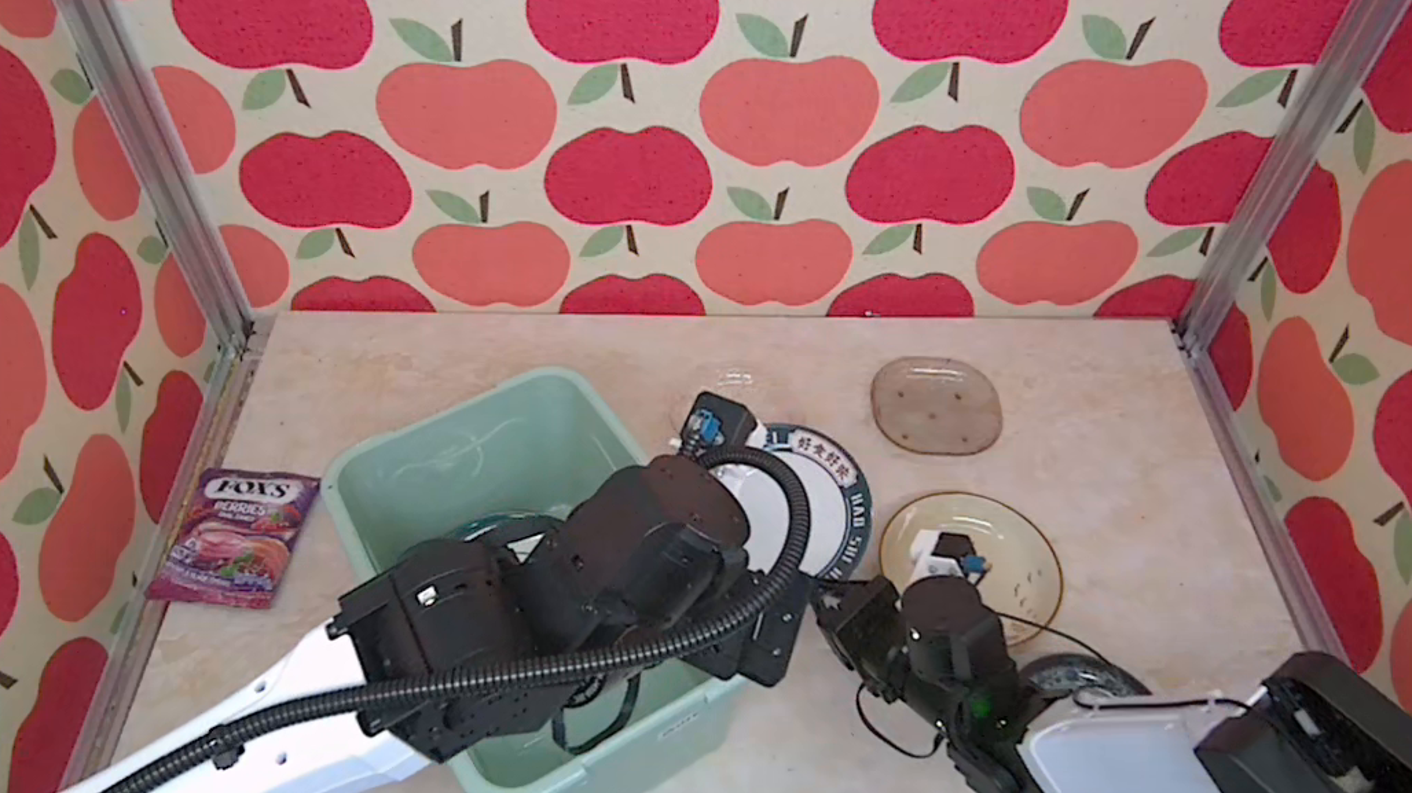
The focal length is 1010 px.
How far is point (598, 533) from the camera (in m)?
0.436
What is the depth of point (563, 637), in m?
0.442
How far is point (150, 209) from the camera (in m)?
1.100
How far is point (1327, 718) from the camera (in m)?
0.526
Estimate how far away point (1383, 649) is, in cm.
95.1
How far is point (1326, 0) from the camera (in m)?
0.962
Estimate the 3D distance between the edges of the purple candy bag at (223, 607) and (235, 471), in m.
0.144
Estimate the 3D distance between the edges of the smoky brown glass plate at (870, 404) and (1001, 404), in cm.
15.3
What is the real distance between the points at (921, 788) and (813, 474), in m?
0.291
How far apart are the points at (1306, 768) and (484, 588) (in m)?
0.396
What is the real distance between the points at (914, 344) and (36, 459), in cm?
92.6
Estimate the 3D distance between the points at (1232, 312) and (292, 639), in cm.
112.8
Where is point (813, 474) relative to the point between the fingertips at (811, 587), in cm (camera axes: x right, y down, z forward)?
0.6, -10.1, 3.0
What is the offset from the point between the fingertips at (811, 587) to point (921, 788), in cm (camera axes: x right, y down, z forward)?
9.0, 16.8, -4.1
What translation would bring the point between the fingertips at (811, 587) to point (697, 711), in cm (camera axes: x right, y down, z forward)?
-11.1, 5.8, -18.9
